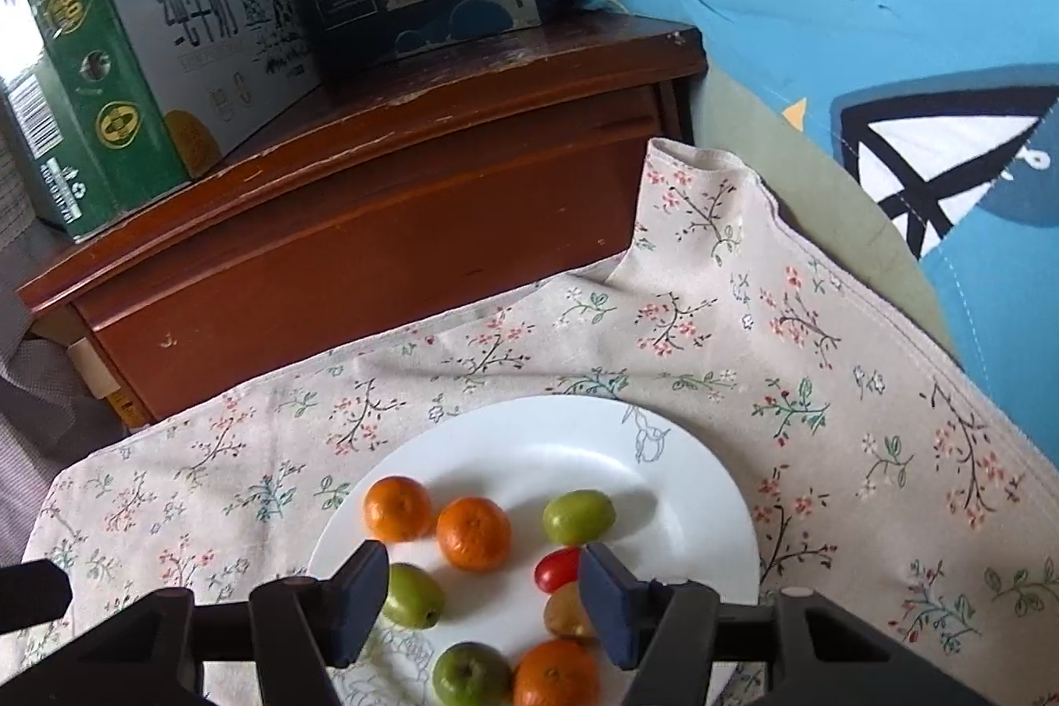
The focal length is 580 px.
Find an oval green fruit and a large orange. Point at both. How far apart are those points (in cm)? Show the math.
Oval green fruit: at (577, 518), depth ~ 24.1 cm
Large orange: at (473, 528), depth ~ 24.4 cm
Difference in the image plane ~ 4.4 cm
Depth difference = 24.4 - 24.1 = 0.3 cm
Straight-line distance = sqrt(difference in the image plane**2 + depth difference**2) = sqrt(4.4**2 + 0.3**2) = 4.4 cm
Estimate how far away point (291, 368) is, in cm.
40.9
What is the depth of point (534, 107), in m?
0.295
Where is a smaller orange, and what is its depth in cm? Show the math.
Pixel: (395, 504)
Edges: (363, 512), (432, 505)
Size in pixels = sqrt((432 - 363)**2 + (512 - 505)**2) = 69 px
Actual size ~ 3.3 cm
Distance from the camera = focal length * actual size / size in pixels = 580 * 3.3 / 69 = 27.7 cm
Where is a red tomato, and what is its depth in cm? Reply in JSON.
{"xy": [559, 567], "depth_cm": 22.8}
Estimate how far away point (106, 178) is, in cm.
28.8
